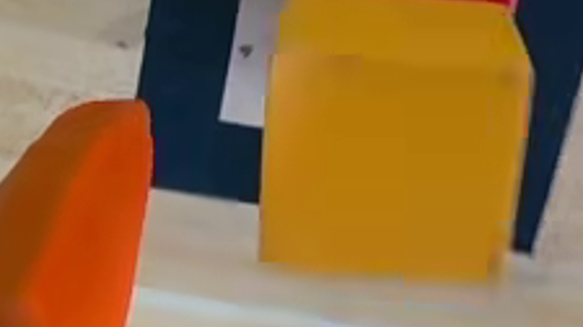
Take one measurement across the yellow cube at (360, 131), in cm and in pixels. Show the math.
Actual size ≈ 4.0 cm
Edges: (264, 123), (525, 147)
Size in the image = √((525 − 264)² + (147 − 123)²) = 262 px
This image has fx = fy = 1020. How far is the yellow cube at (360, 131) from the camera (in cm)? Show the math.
Distance = focal length × actual size / size in the image = 1020 × 4.0 / 262 = 15.6 cm
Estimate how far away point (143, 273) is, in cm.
25.1
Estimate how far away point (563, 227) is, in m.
0.250
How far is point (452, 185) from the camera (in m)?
0.159
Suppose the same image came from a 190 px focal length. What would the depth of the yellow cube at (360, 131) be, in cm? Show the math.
Distance = focal length × actual size / size in the image = 190 × 4.0 / 262 = 2.9 cm
